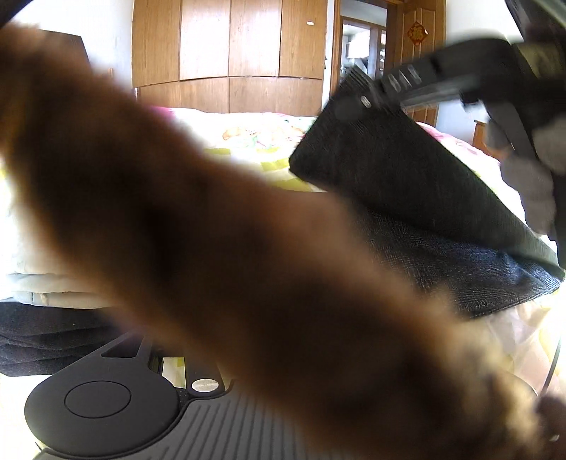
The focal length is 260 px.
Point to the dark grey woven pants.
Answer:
[407,184]

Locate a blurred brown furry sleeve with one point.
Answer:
[212, 255]

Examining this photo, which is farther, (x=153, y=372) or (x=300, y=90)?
(x=300, y=90)

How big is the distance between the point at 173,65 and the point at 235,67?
528mm

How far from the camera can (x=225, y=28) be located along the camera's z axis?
5.163 feet

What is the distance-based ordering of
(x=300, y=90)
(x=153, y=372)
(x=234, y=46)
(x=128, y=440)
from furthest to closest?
(x=300, y=90)
(x=234, y=46)
(x=153, y=372)
(x=128, y=440)

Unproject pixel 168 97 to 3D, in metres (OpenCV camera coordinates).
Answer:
(-0.946, -1.211, 1.821)

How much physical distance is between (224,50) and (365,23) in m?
2.693

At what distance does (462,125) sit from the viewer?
1.857 meters

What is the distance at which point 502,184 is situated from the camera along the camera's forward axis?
491 mm

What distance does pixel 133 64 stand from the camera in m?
1.570

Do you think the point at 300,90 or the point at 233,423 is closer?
the point at 233,423

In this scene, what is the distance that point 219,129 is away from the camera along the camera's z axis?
75.9 cm

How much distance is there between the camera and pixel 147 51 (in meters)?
1.533

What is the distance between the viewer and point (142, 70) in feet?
5.337

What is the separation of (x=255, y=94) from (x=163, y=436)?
92.15 inches

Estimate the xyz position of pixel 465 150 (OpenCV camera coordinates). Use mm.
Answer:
(735, -367, 823)

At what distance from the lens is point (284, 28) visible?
166.0 centimetres

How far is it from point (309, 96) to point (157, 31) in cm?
147.7
